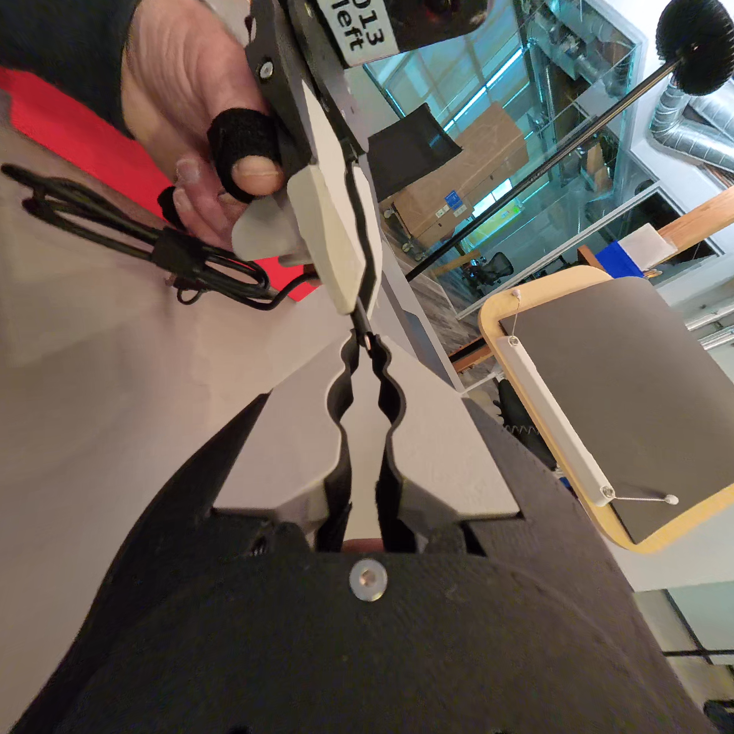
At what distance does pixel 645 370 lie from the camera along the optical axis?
1.352 ft

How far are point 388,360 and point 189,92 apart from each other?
0.516 ft

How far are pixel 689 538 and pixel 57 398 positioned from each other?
5.198 metres

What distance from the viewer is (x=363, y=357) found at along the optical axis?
45.6cm

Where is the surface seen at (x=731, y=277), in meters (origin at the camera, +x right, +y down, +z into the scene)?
(3.361, -0.820, 2.855)

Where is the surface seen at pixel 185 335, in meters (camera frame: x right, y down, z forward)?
(-0.150, -0.026, 0.257)

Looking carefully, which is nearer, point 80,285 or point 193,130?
point 193,130

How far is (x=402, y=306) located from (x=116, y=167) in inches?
21.08

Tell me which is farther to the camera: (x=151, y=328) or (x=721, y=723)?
(x=721, y=723)

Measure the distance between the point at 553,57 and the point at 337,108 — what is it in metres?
6.267

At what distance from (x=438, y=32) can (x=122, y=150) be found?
243mm

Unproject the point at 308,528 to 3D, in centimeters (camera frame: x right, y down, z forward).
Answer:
(-1.3, 3.8, 7.2)

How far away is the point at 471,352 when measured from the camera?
6.984 ft

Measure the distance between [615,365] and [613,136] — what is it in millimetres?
4792

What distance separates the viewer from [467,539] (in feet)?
0.197

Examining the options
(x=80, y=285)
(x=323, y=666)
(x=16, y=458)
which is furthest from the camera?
(x=80, y=285)

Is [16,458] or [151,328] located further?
[151,328]

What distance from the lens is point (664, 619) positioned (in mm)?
3657

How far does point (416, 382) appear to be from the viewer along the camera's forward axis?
0.329 ft

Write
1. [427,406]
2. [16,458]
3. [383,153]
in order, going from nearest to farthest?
[427,406] → [16,458] → [383,153]

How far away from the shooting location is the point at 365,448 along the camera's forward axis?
355 mm

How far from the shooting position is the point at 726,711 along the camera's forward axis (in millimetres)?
1774

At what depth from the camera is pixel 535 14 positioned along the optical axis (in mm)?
4026
